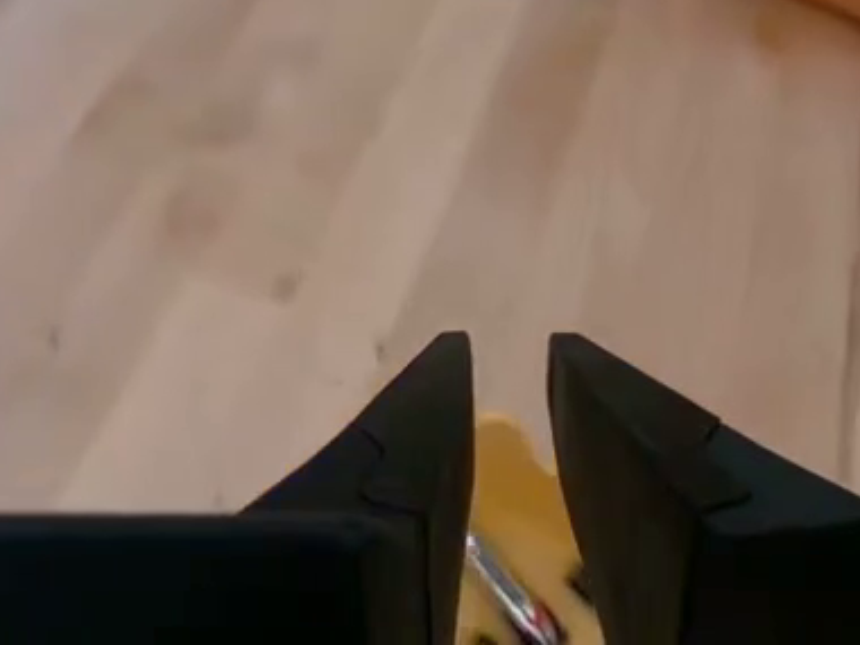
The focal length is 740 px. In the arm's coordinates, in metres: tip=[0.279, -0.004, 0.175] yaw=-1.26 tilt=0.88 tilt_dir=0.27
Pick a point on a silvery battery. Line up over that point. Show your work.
Silvery battery: at (492, 585)
Going straight down, the gripper lands at: (453, 553)
Offset right in the image: about 0.013 m
Offset up in the image: about -0.011 m
Image right, in the arm's axes = (cos(yaw), sin(yaw)) = (cos(-1.26), sin(-1.26)) = (0.306, -0.952)
Image up, in the arm's axes = (-sin(yaw), cos(yaw)) = (0.952, 0.306)
Move = offset right * image right + offset up * image up = 0.013 * (0.306, -0.952) + (-0.011) * (0.952, 0.306) = (-0.006, -0.016) m
New position = tip + move = (0.279, -0.004) + (-0.006, -0.016) = (0.273, -0.020) m
Distance to move = sqrt((-0.006)^2 + (-0.016)^2) = 0.017 m
Already lined up (within 0.02 m)? 0.017 < 0.02, so yes
